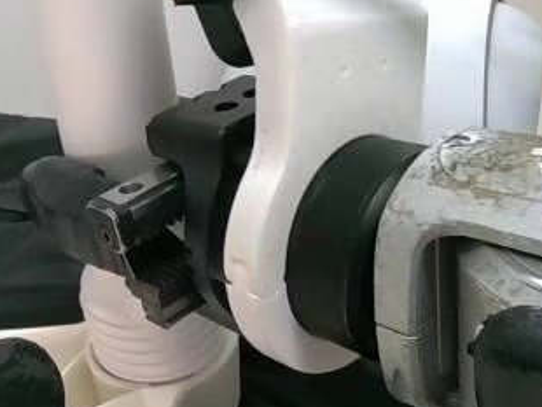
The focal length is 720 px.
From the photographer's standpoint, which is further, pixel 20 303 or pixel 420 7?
pixel 20 303

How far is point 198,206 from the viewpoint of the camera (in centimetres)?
17.2

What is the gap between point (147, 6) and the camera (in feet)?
0.705

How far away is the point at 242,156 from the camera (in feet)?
0.550

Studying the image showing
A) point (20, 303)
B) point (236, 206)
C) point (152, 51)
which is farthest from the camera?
point (20, 303)

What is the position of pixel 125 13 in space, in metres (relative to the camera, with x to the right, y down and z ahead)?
(-0.043, -0.056, 0.211)

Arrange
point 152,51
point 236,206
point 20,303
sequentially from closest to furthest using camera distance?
point 236,206 < point 152,51 < point 20,303

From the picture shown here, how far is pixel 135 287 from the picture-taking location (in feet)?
0.596

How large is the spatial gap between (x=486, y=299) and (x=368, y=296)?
2.8 centimetres

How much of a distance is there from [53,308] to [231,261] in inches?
6.51

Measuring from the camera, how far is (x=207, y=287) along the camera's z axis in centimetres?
18.0

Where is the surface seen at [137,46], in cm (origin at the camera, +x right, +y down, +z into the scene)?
(-4.1, -4.7, 21.6)

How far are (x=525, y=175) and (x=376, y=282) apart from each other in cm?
3.4

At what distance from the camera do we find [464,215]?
13.0 cm

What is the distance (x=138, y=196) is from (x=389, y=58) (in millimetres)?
66

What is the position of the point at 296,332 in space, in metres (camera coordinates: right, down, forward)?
(0.006, 0.031, 0.168)

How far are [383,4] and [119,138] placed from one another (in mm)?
98

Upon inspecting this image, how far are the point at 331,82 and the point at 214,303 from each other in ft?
0.209

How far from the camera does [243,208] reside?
0.514 ft

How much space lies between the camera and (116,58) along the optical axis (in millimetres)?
214

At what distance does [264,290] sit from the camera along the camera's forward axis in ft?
0.522
